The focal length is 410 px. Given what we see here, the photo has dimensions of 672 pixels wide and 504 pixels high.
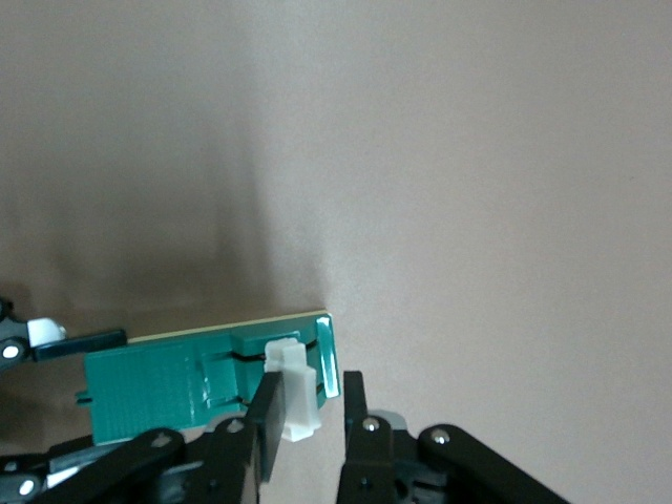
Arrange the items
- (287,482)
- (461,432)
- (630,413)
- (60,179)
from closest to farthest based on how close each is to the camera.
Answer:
1. (461,432)
2. (60,179)
3. (287,482)
4. (630,413)

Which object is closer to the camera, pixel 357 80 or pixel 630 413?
pixel 357 80

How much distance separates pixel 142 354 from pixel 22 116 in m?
0.136

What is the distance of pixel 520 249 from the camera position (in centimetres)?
25.8

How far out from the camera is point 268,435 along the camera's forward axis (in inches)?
5.14

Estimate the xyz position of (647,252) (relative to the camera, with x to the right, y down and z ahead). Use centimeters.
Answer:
(21.2, -0.1, 27.7)

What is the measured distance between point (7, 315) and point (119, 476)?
0.124m

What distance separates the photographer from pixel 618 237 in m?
0.273

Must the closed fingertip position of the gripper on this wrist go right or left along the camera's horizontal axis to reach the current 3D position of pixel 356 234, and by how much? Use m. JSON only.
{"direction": "right", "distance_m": 0.021}

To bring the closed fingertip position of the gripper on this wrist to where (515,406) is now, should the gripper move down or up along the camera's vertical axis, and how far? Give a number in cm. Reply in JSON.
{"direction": "down", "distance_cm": 3.8}

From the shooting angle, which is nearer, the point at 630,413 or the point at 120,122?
the point at 120,122

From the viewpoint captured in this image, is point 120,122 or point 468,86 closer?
point 120,122

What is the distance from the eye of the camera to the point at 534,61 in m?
0.260

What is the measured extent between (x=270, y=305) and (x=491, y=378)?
0.146 metres

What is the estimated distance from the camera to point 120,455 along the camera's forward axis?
0.104 meters

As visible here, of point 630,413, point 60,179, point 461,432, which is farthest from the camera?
point 630,413

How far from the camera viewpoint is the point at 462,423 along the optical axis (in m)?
0.251

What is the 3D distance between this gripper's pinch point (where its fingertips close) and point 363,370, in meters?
0.080

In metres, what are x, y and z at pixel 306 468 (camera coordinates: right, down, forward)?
(-0.019, 0.124, 0.233)

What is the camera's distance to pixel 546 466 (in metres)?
0.263

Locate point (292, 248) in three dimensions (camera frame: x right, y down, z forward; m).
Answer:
(-0.026, -0.003, 0.231)

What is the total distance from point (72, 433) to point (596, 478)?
1.059 ft

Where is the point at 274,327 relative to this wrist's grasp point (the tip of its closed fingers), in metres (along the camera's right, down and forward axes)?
(-0.021, -0.023, 0.037)

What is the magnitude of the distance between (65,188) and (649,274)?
14.39 inches

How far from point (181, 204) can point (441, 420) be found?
7.85 inches

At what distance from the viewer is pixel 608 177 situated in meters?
0.271

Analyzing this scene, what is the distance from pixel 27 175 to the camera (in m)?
0.205
